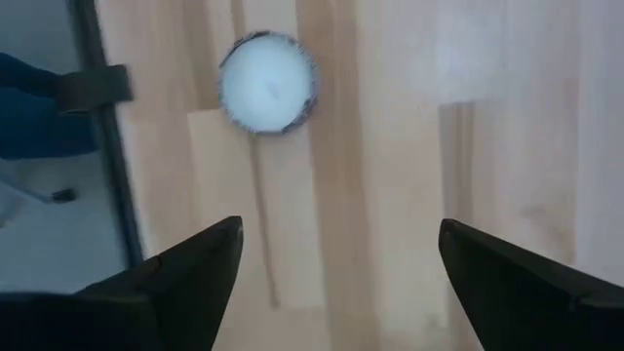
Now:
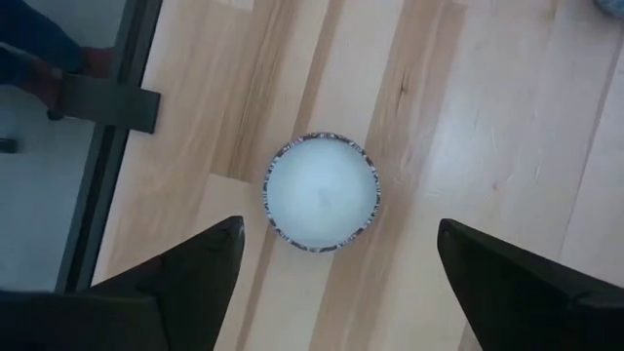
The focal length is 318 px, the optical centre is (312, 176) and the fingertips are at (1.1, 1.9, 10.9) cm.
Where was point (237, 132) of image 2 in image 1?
[193, 70]
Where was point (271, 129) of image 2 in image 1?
[218, 48]
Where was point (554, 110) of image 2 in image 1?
out of view
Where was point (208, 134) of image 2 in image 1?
[172, 82]
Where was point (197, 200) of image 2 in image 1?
[186, 137]
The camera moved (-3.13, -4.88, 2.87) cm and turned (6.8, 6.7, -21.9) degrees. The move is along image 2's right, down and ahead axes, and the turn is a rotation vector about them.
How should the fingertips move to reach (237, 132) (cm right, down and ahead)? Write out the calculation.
Match in image 1: (193, 70)
Lens distortion: small
With the camera's turn undone = (193, 70) rotated by (-6.8, -6.7, 21.9) degrees = (198, 63)
Disparity in y = 63 - 132 = -69 px
Pixels from centre = 63 - 176 = -113 px
Depth = (focal length * move down - pixels from centre * move ahead) / disparity = (318 * (-4.88) - (-113) * 2.87) / (-69) = (-1551.84 - (-324.31)) / (-69) = -1227.53 / (-69) = 17.8 cm
Right of the camera = (x - centre x) * depth / focal length = (237 - 312) * 17.8 / 318 = -4.2 cm
Down from the camera = (y - centre y) * depth / focal length = (132 - 176) * 17.8 / 318 = -2.5 cm
From the fingertips = (right, down, depth) - fingertips = (-4.2, -2.5, 17.8) - (1.1, 1.9, 10.9) = (-5.3, -4.4, 6.9) cm
Would the fingertips close on that exact spot? no
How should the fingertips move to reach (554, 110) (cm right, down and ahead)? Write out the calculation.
Match in image 1: out of view, so can't triangulate
Estimated depth: about 17.9 cm
Right of the camera: about 13.8 cm
Down from the camera: about -3.7 cm
From the fingertips = (right, down, depth) - fingertips = (13.8, -3.7, 17.9) - (1.1, 1.9, 10.9) = (12.7, -5.6, 7.0) cm
Would the fingertips close on that exact spot? no
